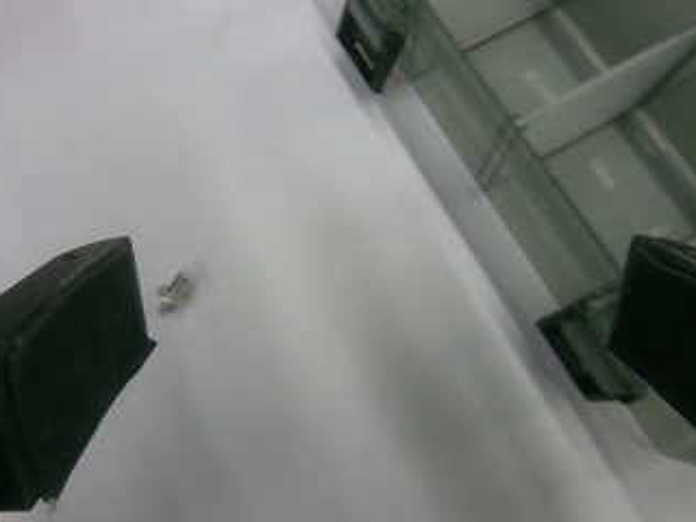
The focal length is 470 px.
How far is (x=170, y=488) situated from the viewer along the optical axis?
140 mm

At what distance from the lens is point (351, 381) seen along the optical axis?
14.5 centimetres

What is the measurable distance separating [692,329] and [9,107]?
0.218 m

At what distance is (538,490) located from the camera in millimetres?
134

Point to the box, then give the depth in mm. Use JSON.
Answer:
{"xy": [644, 140], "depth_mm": 159}

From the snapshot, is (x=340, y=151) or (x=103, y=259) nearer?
(x=103, y=259)

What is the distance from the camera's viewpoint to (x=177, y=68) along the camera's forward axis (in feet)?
0.572

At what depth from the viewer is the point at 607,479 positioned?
13.3cm

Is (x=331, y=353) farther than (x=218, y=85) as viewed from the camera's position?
No

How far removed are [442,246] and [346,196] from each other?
3.6cm

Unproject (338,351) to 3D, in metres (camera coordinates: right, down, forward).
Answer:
(-0.003, 0.028, 0.148)

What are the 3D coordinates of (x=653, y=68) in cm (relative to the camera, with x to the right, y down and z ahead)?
(8.5, -5.4, 13.2)

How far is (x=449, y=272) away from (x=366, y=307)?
2.9 centimetres

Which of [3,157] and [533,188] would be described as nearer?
[533,188]

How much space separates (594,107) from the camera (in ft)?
0.452

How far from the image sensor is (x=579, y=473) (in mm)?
134

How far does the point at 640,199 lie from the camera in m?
0.155

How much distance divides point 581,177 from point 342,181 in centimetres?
7.9

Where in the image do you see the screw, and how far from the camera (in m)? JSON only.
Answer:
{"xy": [175, 290], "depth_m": 0.149}
